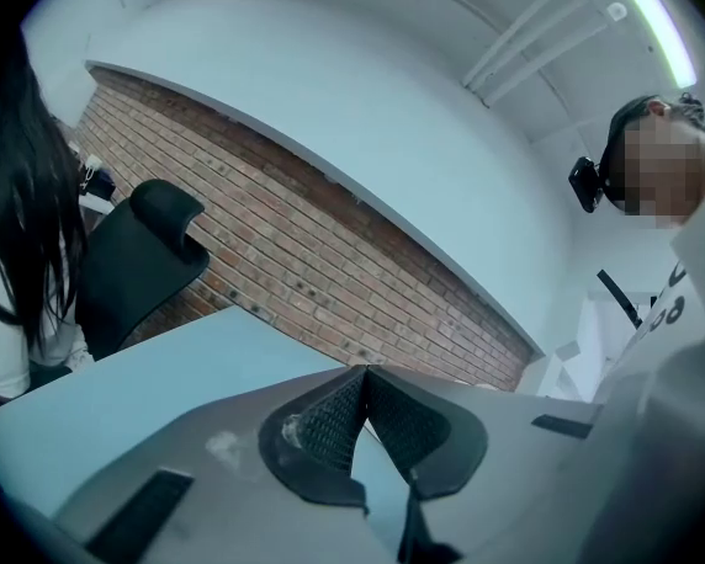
Prompt: I want to know how far the spot at pixel x=334, y=310 is from the camera.
a: 40.0 cm
b: 81.2 cm
c: 19.7 cm
Response: b

Prompt: Checking: how far is the spot at pixel x=524, y=244 from my camera right now?
a: 144.5 cm
b: 94.1 cm
Response: b

Prompt: Camera-to-spot at pixel x=427, y=315 range?
a: 92.1 cm
b: 53.1 cm
Response: a

